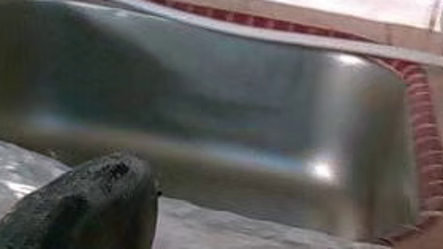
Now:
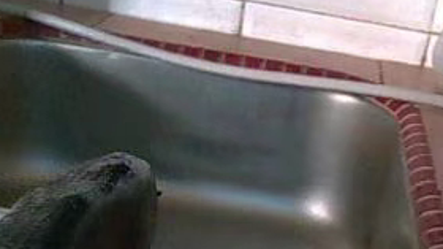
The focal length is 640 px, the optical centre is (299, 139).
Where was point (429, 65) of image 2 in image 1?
[437, 28]
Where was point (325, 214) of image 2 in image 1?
[329, 174]
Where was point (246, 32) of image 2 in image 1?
out of view
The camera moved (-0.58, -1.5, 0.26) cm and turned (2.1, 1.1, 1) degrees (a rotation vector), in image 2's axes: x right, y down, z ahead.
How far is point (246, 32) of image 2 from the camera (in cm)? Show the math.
Same point in image 1: out of view, so can't triangulate
Depth: about 65.3 cm
